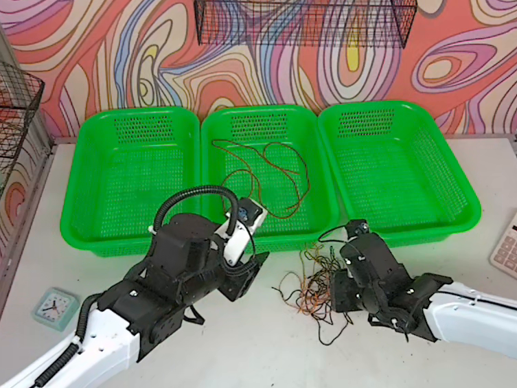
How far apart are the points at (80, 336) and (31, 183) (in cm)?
80.6
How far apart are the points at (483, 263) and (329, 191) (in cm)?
34.3
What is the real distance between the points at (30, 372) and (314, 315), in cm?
55.7
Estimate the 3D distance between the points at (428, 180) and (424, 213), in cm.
9.0
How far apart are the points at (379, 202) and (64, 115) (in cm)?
77.2
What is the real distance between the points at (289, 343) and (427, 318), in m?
0.351
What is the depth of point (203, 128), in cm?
113.4
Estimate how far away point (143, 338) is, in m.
0.555
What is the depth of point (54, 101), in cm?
118.2
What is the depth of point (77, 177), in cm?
104.0
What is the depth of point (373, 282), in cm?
71.2
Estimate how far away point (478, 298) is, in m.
0.592
